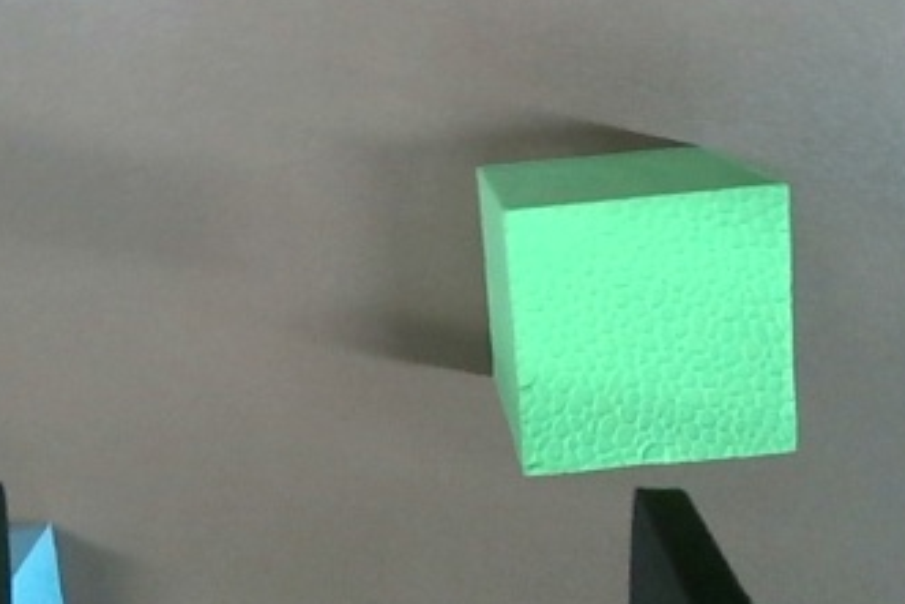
1. Measured only along the gripper's pointing direction, how far away from the fingertips is the green block at (643, 310)?
0.063 m.
2. Are you pointing at the green block at (643, 310) closely enough that the miss is under 0.05 m? Answer yes or no.
No.
